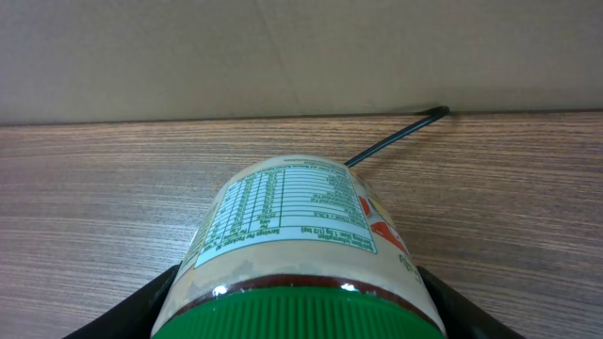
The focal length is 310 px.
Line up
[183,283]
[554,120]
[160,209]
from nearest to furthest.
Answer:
[183,283] → [554,120] → [160,209]

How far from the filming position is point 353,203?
0.085 metres

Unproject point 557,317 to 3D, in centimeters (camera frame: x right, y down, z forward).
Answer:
(14.5, 8.3, 16.9)

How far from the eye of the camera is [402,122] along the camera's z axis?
0.231 meters

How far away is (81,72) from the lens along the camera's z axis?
0.723 ft

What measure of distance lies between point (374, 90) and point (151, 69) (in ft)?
0.497

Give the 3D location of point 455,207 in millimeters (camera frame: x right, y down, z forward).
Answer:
(104, 26, 202)

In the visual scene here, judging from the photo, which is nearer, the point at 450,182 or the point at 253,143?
the point at 450,182

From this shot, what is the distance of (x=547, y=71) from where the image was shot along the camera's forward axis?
0.536ft

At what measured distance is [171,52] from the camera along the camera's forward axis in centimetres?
18.6

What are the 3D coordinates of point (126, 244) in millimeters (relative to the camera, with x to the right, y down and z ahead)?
(-147, 65, 260)

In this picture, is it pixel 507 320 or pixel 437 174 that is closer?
pixel 507 320

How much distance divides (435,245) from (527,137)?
0.320 ft

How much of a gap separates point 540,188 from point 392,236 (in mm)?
170

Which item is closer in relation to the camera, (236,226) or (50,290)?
(236,226)

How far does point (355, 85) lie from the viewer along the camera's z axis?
0.199 m

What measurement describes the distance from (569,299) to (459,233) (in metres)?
0.064

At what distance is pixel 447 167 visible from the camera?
0.697ft

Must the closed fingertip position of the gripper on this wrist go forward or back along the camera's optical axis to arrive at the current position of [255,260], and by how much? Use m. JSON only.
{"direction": "back", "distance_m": 0.030}

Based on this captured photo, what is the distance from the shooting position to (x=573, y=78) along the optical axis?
0.167 metres

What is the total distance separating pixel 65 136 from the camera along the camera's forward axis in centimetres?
32.6

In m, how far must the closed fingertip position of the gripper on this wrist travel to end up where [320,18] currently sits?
0.119

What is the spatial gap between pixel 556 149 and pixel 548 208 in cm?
4.1

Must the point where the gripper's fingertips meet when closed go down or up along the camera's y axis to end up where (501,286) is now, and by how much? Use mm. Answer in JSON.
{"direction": "down", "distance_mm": 36}

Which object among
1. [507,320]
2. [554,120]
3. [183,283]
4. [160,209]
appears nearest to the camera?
[183,283]

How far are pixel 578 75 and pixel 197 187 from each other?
26.5 cm

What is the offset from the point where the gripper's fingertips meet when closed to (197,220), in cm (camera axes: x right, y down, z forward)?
(-8.3, 0.8, 15.5)
